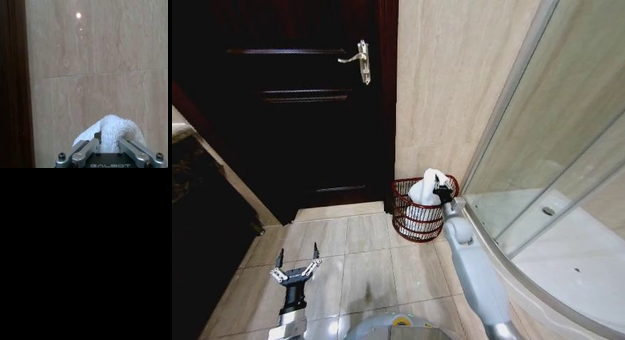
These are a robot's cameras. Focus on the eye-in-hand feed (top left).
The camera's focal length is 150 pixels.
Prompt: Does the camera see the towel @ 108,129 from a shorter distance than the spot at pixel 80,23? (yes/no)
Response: yes

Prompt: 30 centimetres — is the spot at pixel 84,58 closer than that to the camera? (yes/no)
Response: no

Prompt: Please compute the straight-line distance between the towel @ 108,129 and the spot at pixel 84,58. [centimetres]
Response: Close to 27.0 centimetres.

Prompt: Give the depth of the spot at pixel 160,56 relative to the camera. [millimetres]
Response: It's roughly 405 millimetres from the lens.

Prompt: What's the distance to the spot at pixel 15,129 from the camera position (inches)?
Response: About 16.1 inches from the camera.

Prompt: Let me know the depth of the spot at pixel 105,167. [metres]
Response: Approximately 0.120 metres.

